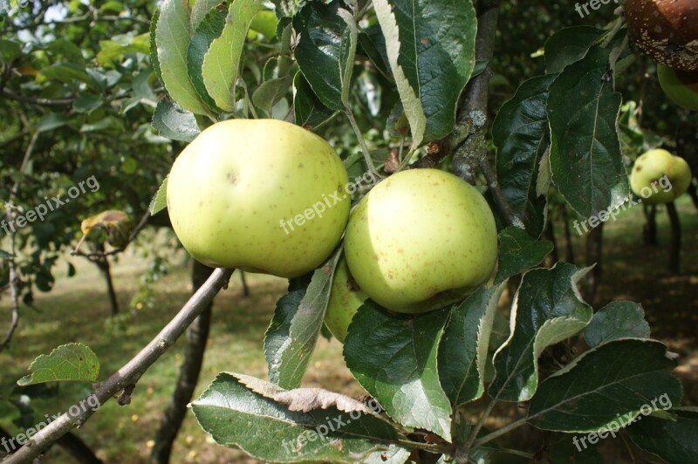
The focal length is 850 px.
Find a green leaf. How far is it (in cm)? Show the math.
Position in the image: (586, 136)
Edges: (590, 51), (591, 214)
Span in pixels = sqrt((591 - 590)^2 + (214 - 51)^2) = 163 px
Real span ≈ 8.2 cm
Distance = focal length * real span / span in pixels = 850 * 8.2 / 163 = 42.8 cm
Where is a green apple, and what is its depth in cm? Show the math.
Position in the image: (258, 198)
Edges: (167, 184), (347, 210)
Span in pixels = sqrt((347 - 167)^2 + (210 - 184)^2) = 182 px
Real span ≈ 8.1 cm
Distance = focal length * real span / span in pixels = 850 * 8.1 / 182 = 37.8 cm
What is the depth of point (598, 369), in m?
0.39
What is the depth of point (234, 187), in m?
0.37
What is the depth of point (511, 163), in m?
0.44
